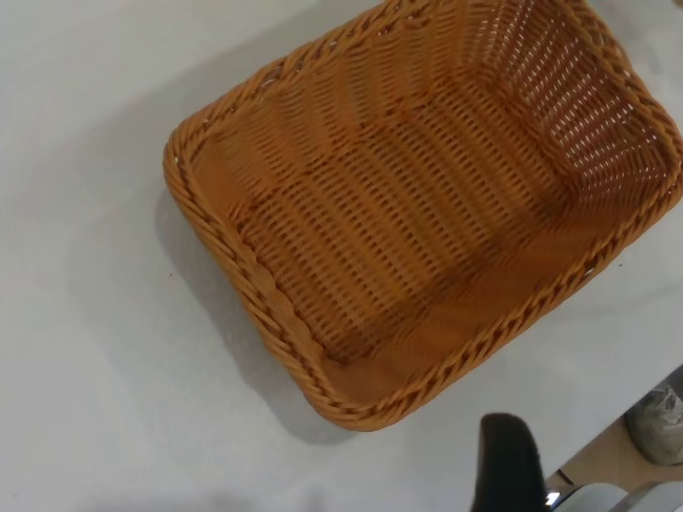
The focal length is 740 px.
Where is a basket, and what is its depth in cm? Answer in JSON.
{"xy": [427, 174], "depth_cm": 52.1}
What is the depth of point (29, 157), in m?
0.469
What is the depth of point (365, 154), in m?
0.515
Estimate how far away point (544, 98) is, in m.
0.531
